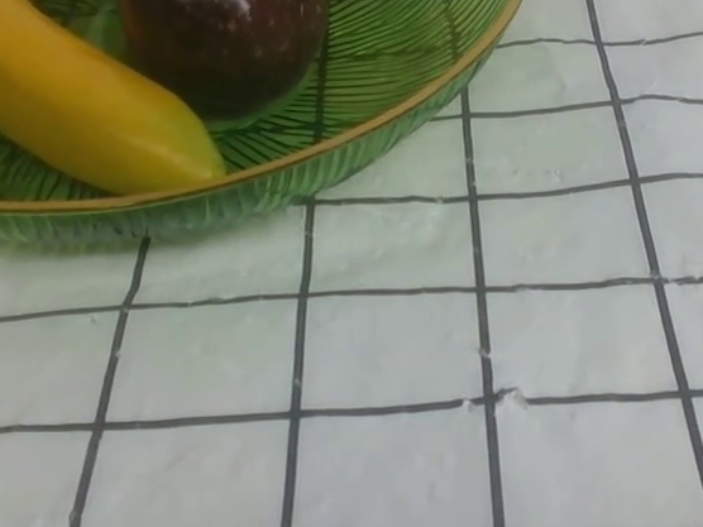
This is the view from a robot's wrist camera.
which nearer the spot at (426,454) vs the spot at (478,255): spot at (426,454)
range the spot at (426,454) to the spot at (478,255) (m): 0.07
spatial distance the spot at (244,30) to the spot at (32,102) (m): 0.06
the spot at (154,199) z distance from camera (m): 0.30
